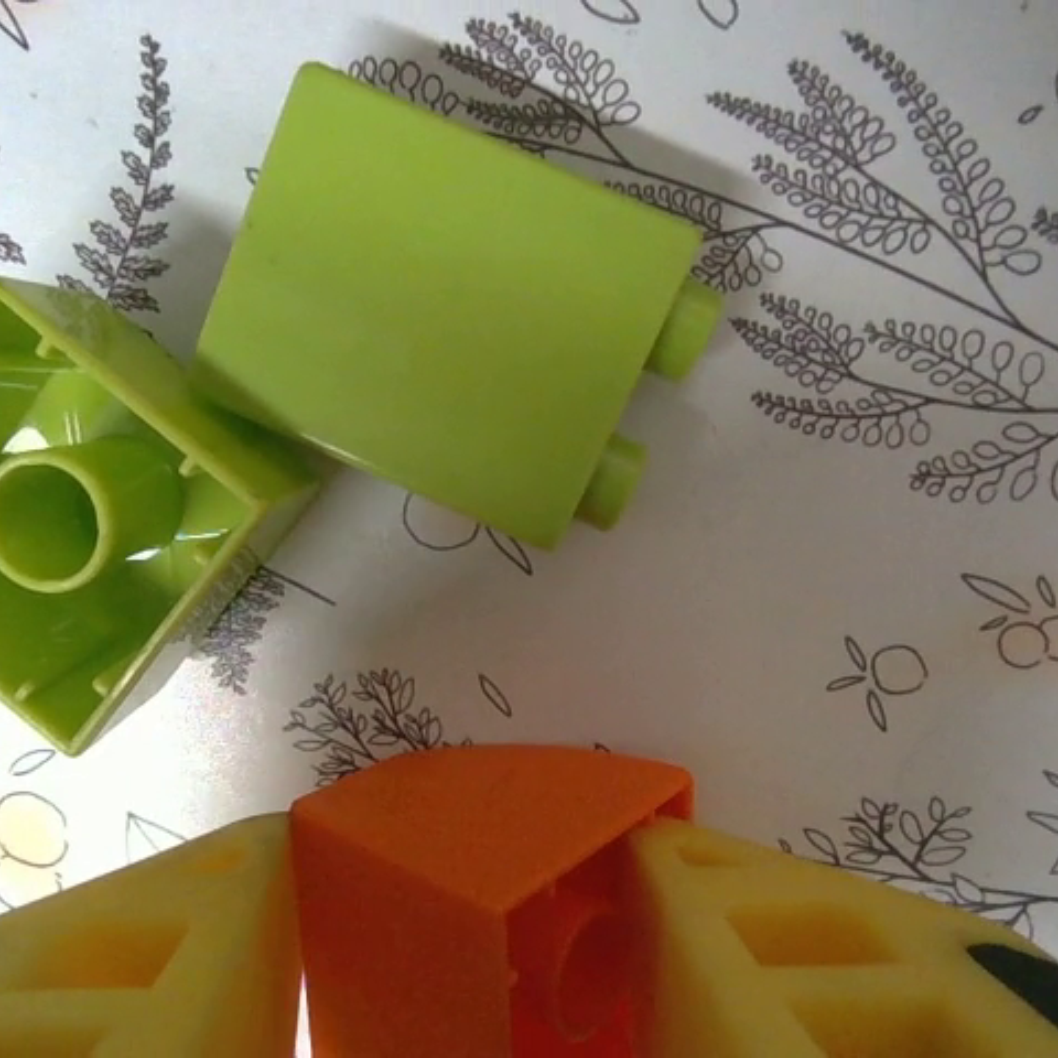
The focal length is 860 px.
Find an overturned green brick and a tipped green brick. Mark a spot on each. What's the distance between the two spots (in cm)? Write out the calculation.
Overturned green brick: at (69, 508), depth ≈ 8.7 cm
Tipped green brick: at (455, 331), depth ≈ 7.7 cm
Offset across the image ≈ 4.2 cm
Depth offset = 8.7 - 7.7 = 1.0 cm
Total distance = sqrt(offset across the image^2 + depth offset^2) = sqrt(4.2^2 + 1.0^2) = 4.3 cm
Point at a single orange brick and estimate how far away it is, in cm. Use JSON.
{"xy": [488, 869], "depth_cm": 7.6}
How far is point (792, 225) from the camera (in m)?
0.086
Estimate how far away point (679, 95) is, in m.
0.085
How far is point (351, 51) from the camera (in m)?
0.088
